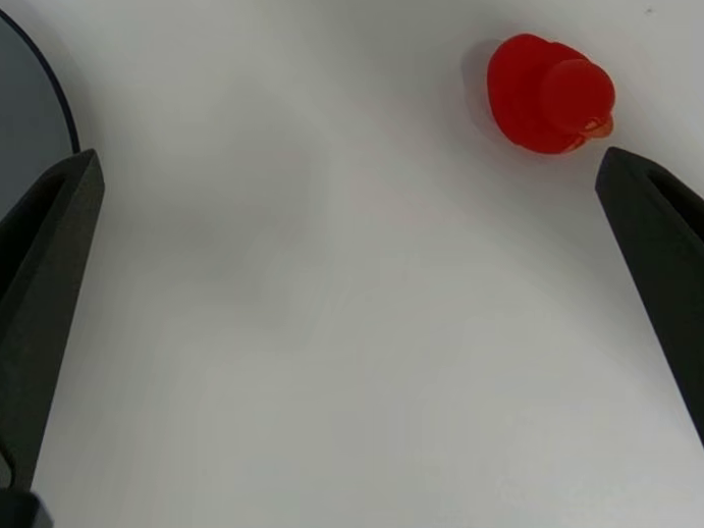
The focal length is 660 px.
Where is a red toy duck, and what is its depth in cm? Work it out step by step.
Position in the image: (550, 92)
Edge pixels: (488, 93), (613, 93)
Apparent span = 613 − 488 = 125 px
Physical span ≈ 4.6 cm
Depth = focal length × physical span / apparent span = 660 × 4.6 / 125 = 24.3 cm
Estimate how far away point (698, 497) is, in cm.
24.4
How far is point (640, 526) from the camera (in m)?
0.243
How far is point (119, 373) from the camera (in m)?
0.266
